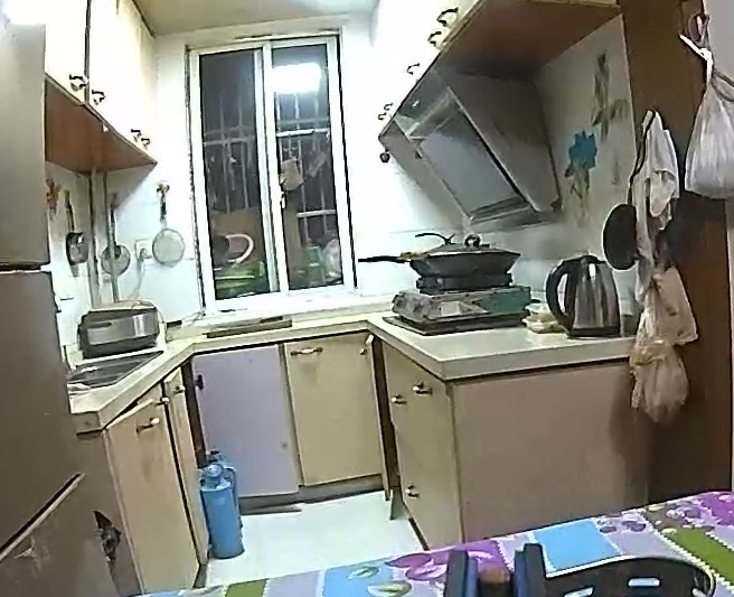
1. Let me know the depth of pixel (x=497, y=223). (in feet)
8.8 feet
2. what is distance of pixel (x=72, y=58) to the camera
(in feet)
6.2 feet
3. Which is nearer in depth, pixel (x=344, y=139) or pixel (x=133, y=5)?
Pixel (x=133, y=5)
